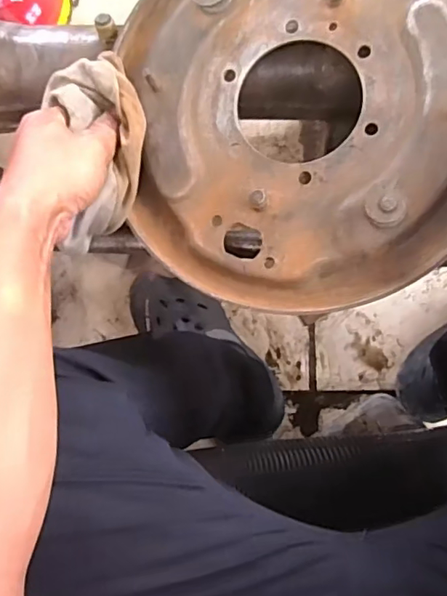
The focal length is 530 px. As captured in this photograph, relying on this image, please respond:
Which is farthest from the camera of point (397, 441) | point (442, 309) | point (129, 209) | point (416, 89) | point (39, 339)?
point (442, 309)

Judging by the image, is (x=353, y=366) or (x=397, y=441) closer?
(x=397, y=441)

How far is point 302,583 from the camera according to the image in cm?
35.6

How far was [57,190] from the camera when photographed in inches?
13.85

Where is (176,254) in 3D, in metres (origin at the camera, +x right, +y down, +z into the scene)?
(-0.036, -0.033, 0.416)

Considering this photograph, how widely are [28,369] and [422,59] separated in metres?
0.33

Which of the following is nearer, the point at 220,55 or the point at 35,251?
the point at 35,251

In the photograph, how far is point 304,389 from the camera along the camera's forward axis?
752 mm

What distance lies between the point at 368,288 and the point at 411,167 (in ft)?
0.29

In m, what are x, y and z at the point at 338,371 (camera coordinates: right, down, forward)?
(0.163, 0.105, 0.745)

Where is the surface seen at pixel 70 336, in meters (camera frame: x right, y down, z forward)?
(-0.232, 0.061, 0.816)

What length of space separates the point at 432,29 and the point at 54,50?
298mm

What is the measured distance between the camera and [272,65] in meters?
0.43

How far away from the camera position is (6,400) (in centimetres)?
29.6

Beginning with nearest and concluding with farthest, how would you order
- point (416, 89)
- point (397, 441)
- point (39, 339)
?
point (39, 339), point (416, 89), point (397, 441)

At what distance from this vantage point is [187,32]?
0.42 m

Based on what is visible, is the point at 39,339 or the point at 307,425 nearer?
the point at 39,339

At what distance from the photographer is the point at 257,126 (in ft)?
2.52

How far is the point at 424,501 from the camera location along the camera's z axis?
0.50m

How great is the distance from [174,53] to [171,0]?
0.05 metres

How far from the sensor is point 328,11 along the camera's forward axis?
1.288 feet

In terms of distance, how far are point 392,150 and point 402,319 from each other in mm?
403
